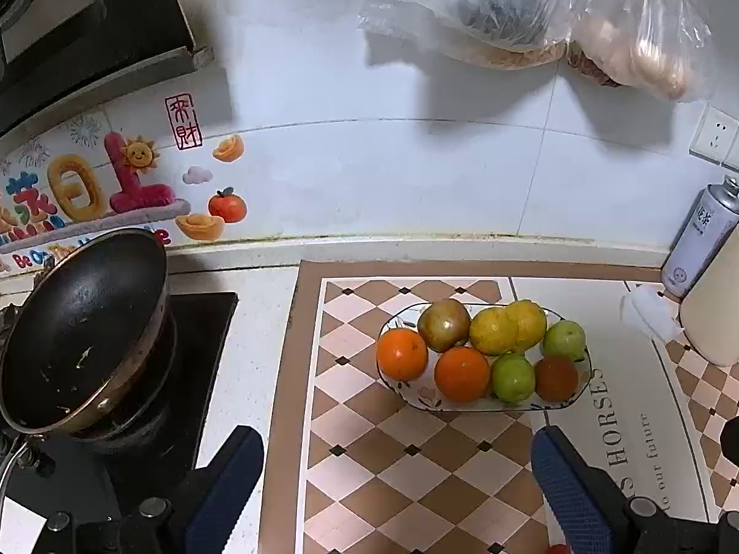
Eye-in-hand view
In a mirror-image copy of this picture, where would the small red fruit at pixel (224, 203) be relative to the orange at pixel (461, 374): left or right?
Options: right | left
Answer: right
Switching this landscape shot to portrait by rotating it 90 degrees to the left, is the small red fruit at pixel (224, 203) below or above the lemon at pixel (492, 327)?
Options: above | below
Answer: below
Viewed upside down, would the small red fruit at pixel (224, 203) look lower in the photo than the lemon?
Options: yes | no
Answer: yes
